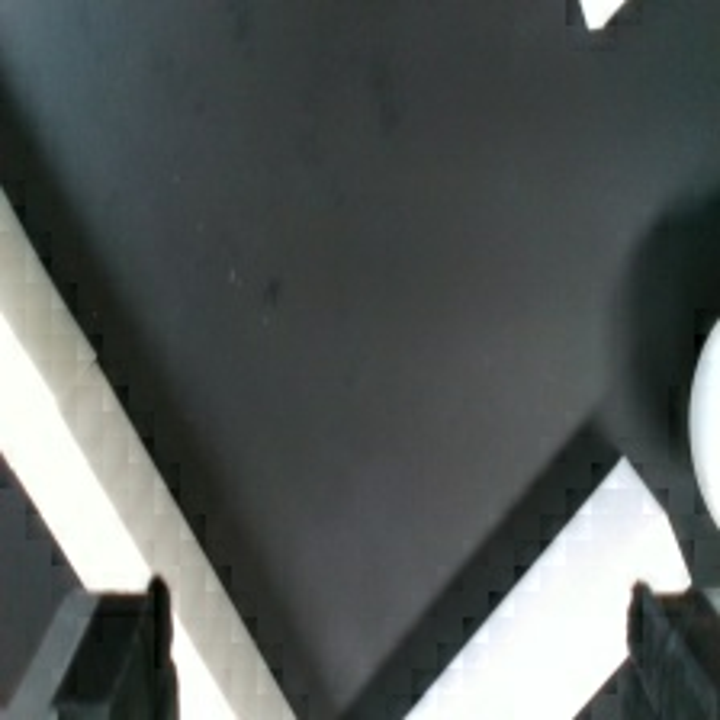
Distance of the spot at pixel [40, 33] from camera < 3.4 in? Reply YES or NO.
NO

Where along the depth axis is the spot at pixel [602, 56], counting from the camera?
~7.4 in

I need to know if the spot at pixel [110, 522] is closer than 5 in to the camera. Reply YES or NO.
NO

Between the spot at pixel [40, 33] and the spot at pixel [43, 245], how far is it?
~1.7 in

